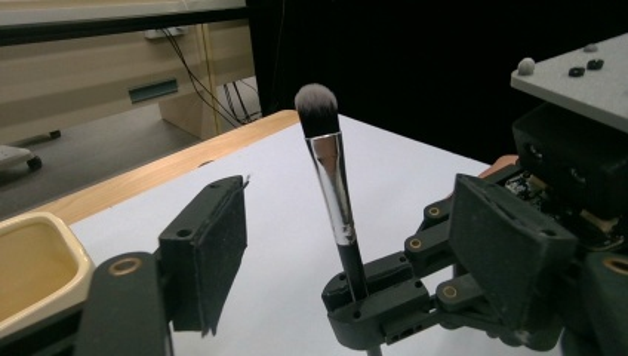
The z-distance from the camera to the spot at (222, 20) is 1.17 meters.
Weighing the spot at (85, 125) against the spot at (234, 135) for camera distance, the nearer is the spot at (234, 135).
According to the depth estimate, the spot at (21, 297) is 0.20 meters from the camera.
